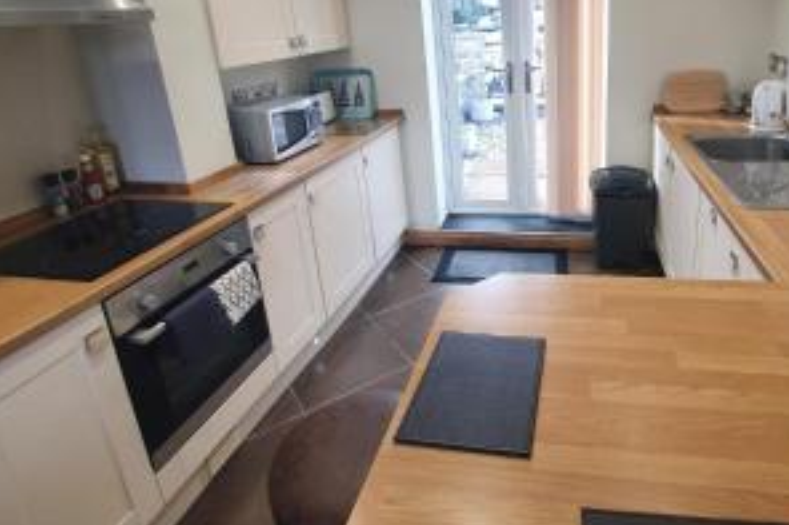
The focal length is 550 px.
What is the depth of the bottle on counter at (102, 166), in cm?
221.9
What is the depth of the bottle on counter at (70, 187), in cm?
208.2
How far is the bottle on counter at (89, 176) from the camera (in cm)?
215.4
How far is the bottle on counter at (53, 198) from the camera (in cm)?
201.8
